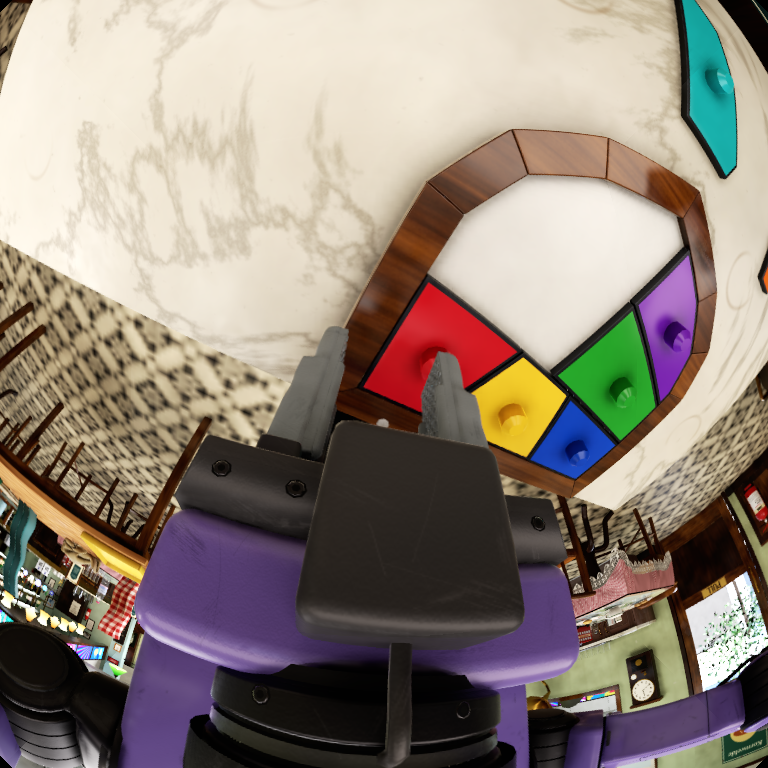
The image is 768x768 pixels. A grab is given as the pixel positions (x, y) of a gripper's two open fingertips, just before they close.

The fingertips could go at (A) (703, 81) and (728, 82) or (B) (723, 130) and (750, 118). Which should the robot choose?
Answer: A

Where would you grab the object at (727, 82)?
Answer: [[704, 61], [725, 102]]

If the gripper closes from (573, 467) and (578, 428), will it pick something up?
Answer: Yes

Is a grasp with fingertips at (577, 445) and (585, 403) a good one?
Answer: No

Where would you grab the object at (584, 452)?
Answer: [[564, 470], [585, 425]]

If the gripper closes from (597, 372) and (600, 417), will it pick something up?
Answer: No

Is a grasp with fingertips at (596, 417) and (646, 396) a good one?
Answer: No

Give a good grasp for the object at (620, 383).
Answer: [[593, 402], [645, 375]]

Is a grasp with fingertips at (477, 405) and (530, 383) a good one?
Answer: No

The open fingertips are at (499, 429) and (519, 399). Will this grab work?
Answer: Yes

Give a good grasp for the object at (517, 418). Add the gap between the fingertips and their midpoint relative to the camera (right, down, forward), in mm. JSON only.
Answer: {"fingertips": [[486, 424], [536, 404]], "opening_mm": 43, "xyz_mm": [100, 24, 239]}

